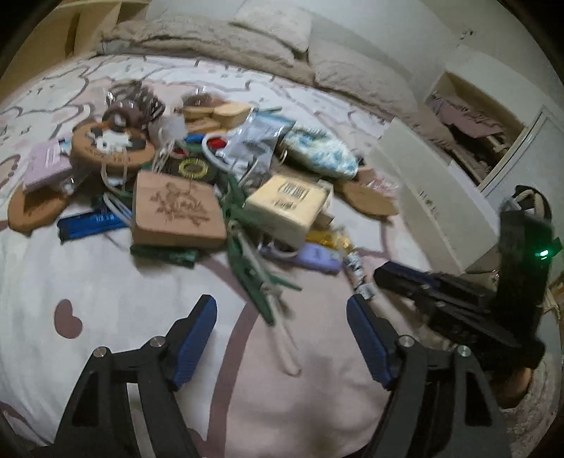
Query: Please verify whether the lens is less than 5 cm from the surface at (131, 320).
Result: nope
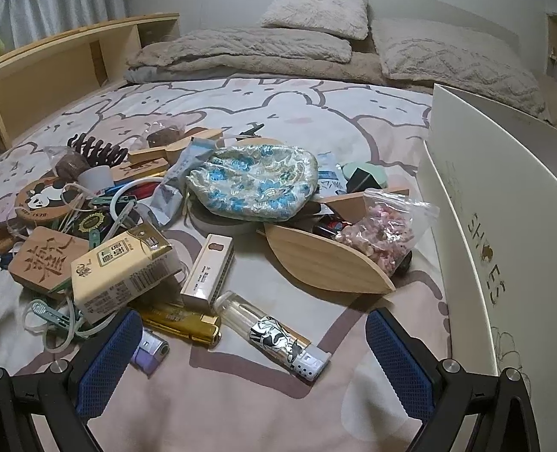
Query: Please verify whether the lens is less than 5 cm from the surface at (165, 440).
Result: nope
